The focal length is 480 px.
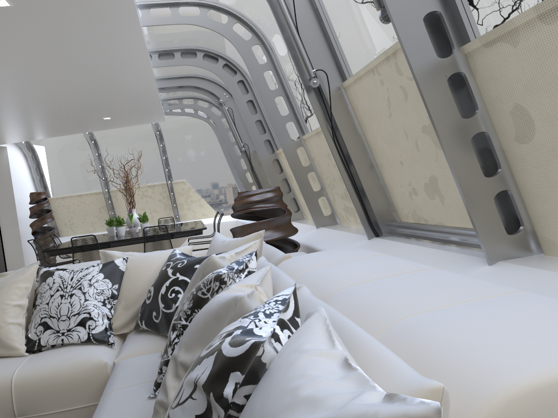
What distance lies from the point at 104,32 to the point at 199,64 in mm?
2046

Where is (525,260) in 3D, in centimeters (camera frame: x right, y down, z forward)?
(112, 24, 221)

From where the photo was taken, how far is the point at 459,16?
7.12ft

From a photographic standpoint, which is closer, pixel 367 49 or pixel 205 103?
pixel 367 49

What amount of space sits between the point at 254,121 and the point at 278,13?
10.2ft

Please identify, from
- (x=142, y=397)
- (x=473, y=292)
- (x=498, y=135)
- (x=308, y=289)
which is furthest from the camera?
(x=498, y=135)

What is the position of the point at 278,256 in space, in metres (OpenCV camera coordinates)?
(0.00, 0.26, 2.70)

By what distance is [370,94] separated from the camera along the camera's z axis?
3.23 metres

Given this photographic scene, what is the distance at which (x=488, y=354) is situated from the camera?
913 millimetres

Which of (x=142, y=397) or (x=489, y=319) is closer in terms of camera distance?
(x=489, y=319)

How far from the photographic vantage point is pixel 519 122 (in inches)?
80.4

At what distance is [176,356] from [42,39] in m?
4.19

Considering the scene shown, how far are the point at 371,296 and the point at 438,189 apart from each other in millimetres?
1667

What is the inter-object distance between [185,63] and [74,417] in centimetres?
509

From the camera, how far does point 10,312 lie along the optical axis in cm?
271

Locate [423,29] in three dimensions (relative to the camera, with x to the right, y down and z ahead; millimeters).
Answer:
(651, -813, 2182)

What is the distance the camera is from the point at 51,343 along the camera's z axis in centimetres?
267

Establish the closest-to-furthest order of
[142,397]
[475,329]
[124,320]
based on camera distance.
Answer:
[475,329], [142,397], [124,320]

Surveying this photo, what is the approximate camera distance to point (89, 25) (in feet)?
14.4

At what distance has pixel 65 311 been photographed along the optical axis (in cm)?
271

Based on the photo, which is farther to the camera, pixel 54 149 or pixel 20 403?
pixel 54 149

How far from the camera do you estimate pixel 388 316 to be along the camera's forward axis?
1.28 m

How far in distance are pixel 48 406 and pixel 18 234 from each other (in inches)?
372
